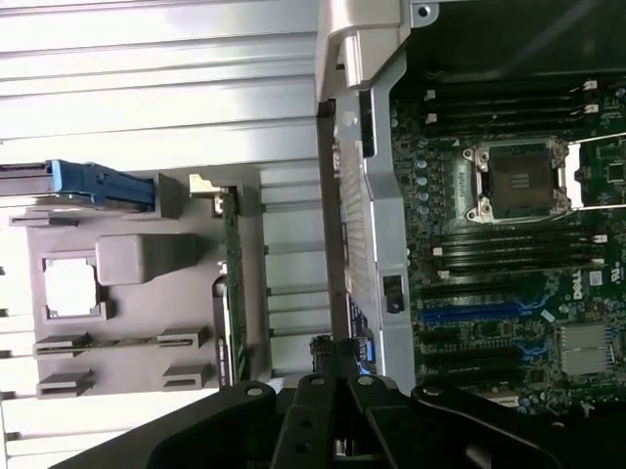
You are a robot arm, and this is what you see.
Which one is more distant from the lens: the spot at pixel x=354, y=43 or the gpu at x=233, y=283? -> the gpu at x=233, y=283
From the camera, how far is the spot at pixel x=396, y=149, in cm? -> 34.6 centimeters
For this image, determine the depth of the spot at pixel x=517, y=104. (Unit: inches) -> 13.6 inches
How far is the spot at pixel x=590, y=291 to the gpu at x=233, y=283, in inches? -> 12.7 inches
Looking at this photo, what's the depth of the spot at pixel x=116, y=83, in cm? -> 35.8 centimeters
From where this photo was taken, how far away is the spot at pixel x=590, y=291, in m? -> 0.353 meters
